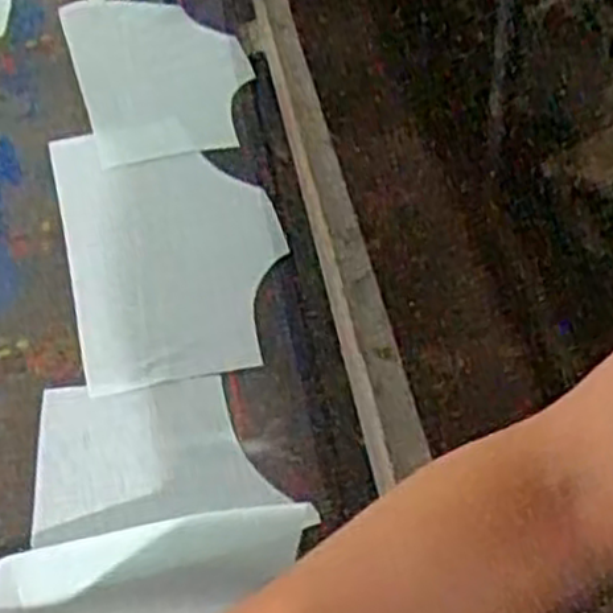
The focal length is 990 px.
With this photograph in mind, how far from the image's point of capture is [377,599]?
453 mm

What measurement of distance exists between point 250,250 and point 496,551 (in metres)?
0.423

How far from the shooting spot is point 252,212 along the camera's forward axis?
85.1 cm

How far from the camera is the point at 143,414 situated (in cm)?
67.6

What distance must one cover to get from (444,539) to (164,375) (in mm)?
307

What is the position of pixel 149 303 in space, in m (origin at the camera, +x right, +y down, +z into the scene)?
(-0.122, -0.002, 0.763)

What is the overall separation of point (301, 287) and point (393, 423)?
0.133m

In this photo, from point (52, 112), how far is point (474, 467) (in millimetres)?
662

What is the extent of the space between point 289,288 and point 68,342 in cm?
17.6

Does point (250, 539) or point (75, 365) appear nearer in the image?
point (250, 539)

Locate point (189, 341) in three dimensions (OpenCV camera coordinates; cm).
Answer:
(-8.7, 2.6, 73.0)

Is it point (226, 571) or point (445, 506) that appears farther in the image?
point (226, 571)

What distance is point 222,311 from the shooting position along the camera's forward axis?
2.469 feet

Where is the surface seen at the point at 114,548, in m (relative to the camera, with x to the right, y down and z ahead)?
(-0.114, 0.144, 0.573)

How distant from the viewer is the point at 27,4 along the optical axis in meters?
1.146

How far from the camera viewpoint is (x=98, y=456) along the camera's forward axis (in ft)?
2.111

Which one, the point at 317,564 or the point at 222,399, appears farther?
the point at 222,399

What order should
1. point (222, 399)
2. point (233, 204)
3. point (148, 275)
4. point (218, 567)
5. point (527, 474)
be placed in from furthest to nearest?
point (233, 204)
point (148, 275)
point (222, 399)
point (218, 567)
point (527, 474)

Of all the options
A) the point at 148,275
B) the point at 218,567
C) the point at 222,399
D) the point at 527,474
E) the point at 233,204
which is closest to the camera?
the point at 527,474

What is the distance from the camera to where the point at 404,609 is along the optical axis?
0.451 m

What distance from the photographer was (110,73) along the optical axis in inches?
39.84

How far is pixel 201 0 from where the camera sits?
121.6 centimetres

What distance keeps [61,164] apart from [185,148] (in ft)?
0.375
